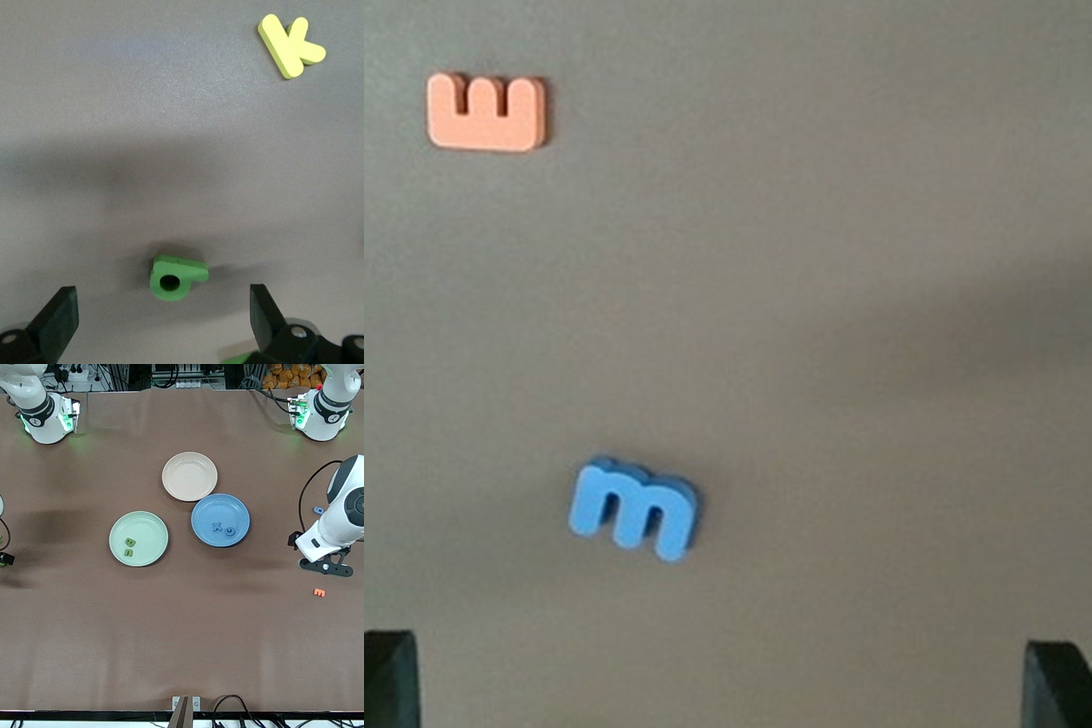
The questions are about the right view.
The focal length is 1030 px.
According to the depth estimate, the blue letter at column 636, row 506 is 320 millimetres from the camera.
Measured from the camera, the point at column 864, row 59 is 277 millimetres away.
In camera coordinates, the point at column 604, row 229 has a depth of 302 millimetres.
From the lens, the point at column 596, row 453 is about 325 millimetres away.
